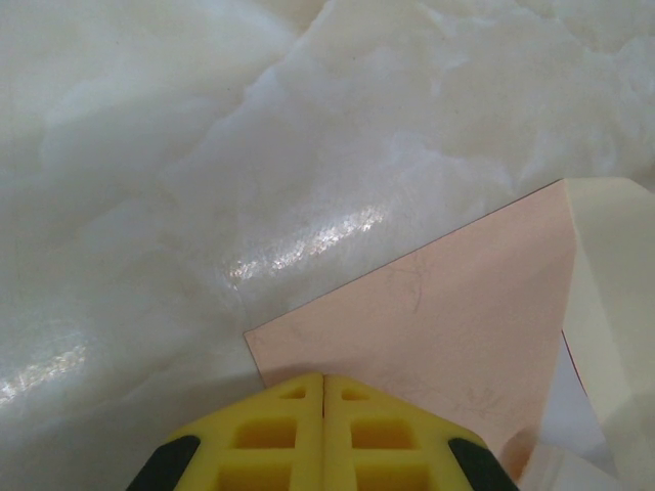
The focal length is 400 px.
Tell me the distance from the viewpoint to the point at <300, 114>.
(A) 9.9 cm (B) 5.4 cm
A

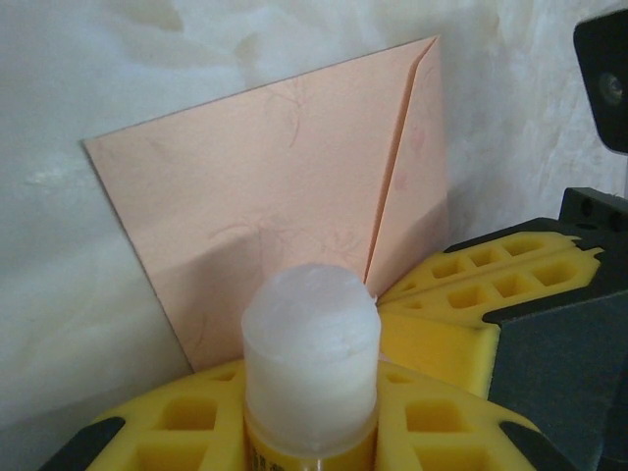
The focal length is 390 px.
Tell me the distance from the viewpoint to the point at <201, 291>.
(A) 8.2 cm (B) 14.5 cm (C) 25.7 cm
A

